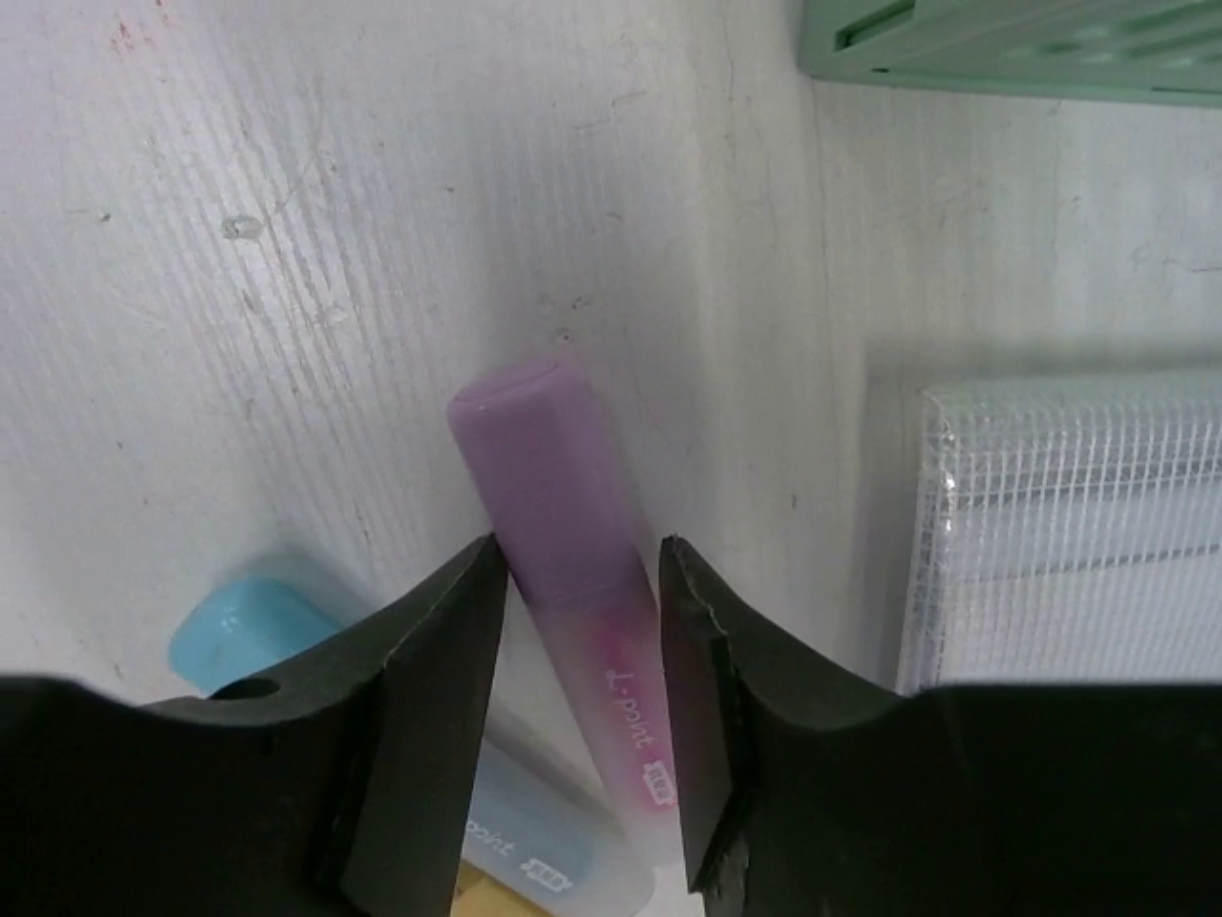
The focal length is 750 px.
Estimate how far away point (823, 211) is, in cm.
13.2
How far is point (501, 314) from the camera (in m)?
0.133
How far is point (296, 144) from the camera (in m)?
0.120
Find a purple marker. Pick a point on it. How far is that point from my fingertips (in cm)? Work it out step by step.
Where the fingertips would meet: pixel (579, 553), depth ≈ 14.9 cm
Purple marker: pixel (524, 425), depth ≈ 12.9 cm
Forward = object depth − fingertip depth = 12.9 − 14.9 = -2.0 cm
Right of the fingertips ≈ -0.9 cm
Down from the fingertips ≈ -2.4 cm
Straight-line distance = √(forward² + right² + down²) = √((-2.0)² + (-0.9)² + (-2.4)²) = 3.3 cm
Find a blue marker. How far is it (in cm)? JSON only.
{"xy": [548, 849], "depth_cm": 16.1}
